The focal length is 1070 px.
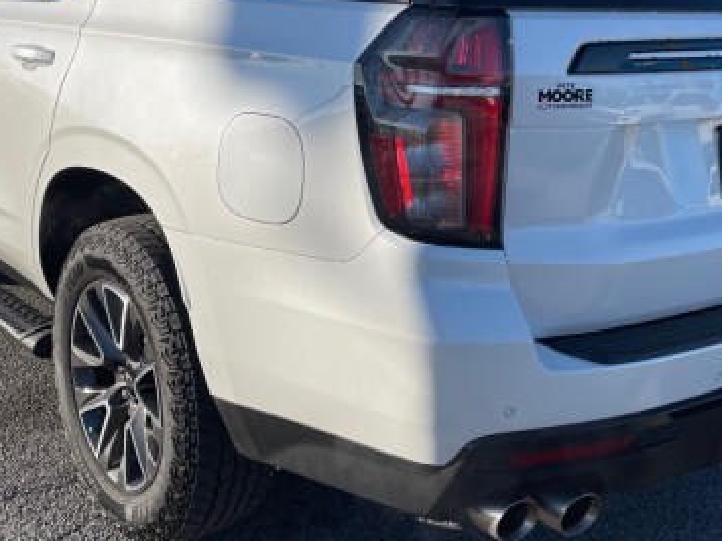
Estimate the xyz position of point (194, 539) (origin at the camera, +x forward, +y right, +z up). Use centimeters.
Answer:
(285, -43, -69)

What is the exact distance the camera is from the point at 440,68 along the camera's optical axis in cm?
202

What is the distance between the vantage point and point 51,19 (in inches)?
122

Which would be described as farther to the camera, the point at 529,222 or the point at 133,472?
the point at 133,472

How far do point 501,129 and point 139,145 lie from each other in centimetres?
99

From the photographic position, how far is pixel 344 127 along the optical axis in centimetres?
211

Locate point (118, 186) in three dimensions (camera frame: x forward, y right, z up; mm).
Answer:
(2938, -662, 233)

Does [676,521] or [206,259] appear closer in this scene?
[206,259]

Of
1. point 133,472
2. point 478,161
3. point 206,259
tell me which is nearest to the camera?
point 478,161

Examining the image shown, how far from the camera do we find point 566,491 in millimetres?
2235

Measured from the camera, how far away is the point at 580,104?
210cm

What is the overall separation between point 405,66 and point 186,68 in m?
0.67

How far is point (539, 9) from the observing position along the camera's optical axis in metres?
2.09

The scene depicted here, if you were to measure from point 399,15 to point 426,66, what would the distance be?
0.14m

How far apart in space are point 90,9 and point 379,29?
116 cm

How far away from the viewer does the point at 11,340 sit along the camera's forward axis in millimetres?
4392

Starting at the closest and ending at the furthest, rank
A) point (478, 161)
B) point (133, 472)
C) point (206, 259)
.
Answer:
1. point (478, 161)
2. point (206, 259)
3. point (133, 472)

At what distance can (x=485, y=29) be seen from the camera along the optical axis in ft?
6.62

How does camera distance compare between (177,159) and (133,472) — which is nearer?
(177,159)

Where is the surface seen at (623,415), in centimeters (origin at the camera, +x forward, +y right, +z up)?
(220, 54, -30)

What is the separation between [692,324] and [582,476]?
1.41 ft

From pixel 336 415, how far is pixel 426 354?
301 mm

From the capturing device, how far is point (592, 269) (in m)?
2.18
